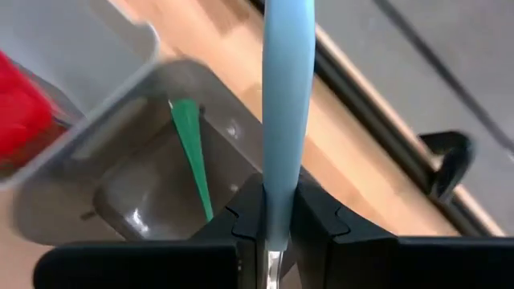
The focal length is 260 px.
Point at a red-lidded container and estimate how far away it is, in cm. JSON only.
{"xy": [29, 128], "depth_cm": 14.1}
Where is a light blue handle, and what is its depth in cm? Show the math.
Position in the image: (290, 24)
Edges: (263, 124), (305, 126)
Apparent size = sqrt((305 - 263)^2 + (126 - 124)^2) = 42 px
Physical size ≈ 1.3 cm
Depth = focal length * physical size / apparent size = 260 * 1.3 / 42 = 8.0 cm
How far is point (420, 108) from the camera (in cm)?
135.8
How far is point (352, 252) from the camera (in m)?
0.051
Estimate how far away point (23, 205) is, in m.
0.208
